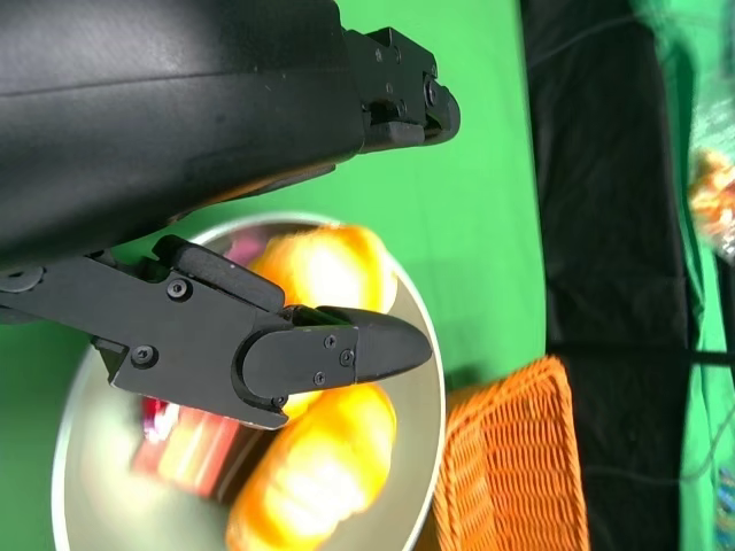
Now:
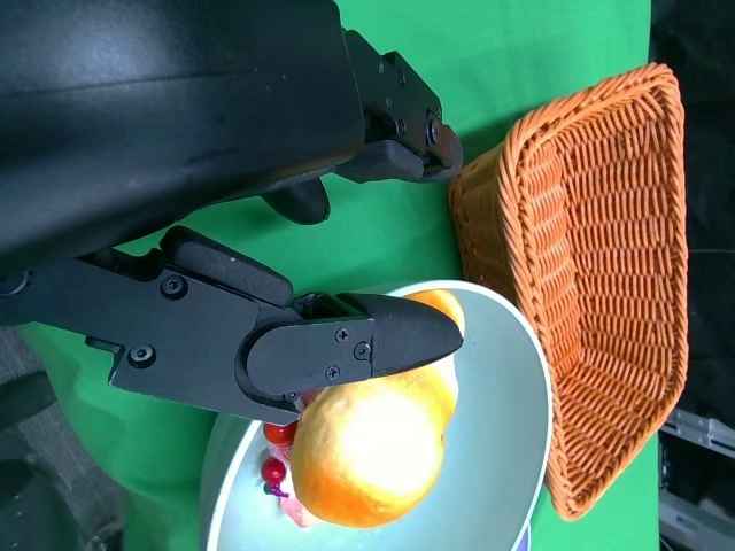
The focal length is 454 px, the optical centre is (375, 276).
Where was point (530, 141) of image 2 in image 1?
[455, 433]
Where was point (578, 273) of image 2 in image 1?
[496, 514]
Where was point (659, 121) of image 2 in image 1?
[553, 395]
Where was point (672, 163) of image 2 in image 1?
[565, 430]
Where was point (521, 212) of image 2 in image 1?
[448, 490]
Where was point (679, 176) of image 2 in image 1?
[571, 440]
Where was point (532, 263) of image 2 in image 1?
[455, 532]
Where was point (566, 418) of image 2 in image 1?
out of view
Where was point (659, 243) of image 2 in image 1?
[561, 494]
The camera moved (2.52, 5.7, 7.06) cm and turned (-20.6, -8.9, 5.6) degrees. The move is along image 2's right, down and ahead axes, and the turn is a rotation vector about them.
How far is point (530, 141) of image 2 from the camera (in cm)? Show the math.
Match in image 1: (455, 433)
Lens distortion: small
Without the rotation = (455, 433) rotated by (20.6, 8.9, -5.6) degrees = (532, 255)
Disparity in y = 255 - 141 = 114 px
Pixels from centre = 255 - 276 = -21 px
Depth = (focal length * move down - pixels from centre * move ahead) / disparity = (454 * 5.7 - (-21) * 7.06) / 114 = (2587.8 - (-148.26)) / 114 = 2736.06 / 114 = 24.0 cm
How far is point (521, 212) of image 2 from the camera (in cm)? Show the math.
Match in image 1: (448, 490)
Lens distortion: small
Without the rotation = (448, 490) rotated by (20.6, 8.9, -5.6) degrees = (525, 306)
Disparity in y = 306 - 212 = 94 px
Pixels from centre = 306 - 276 = 30 px
Depth = (focal length * move down - pixels from centre * move ahead) / disparity = (454 * 5.7 - 30 * 7.06) / 94 = (2587.8 - 211.8) / 94 = 2376 / 94 = 25.3 cm
